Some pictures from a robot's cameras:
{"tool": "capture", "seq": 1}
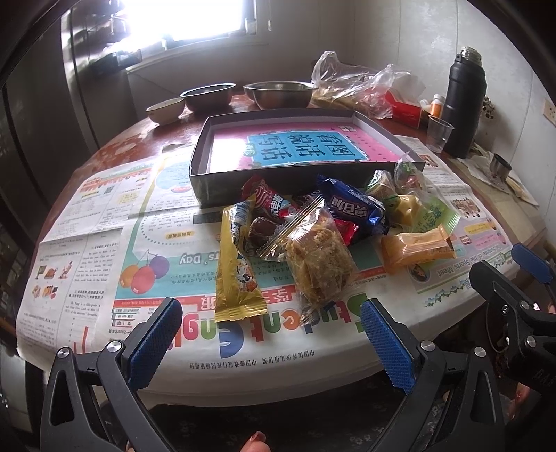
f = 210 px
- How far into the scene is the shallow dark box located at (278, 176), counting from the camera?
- 21.4 centimetres
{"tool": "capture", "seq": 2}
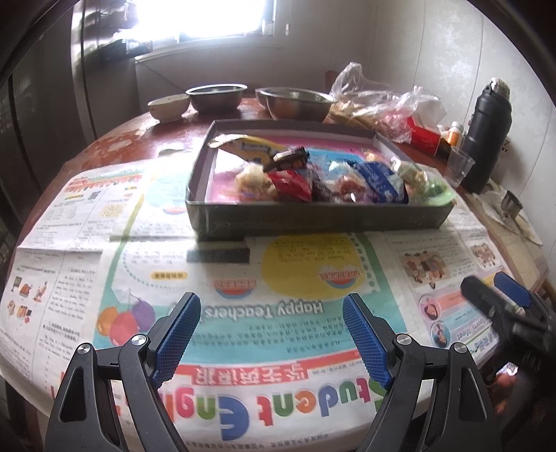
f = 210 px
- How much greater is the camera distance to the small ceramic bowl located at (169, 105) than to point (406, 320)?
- 24.9 centimetres
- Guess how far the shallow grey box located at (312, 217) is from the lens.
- 17.9 centimetres
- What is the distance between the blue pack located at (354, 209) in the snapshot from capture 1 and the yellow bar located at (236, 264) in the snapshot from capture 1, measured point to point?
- 10.4 centimetres
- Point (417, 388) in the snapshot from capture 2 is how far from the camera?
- 4.1 centimetres
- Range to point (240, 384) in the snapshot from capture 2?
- 10.9 centimetres
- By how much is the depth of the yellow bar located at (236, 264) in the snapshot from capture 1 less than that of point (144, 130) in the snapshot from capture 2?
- 25.4 centimetres
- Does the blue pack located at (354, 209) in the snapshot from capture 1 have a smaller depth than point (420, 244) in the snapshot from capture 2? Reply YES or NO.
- YES
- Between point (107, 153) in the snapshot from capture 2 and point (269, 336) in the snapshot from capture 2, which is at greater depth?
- Point (107, 153) in the snapshot from capture 2
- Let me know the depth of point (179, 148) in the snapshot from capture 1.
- 34.4 centimetres
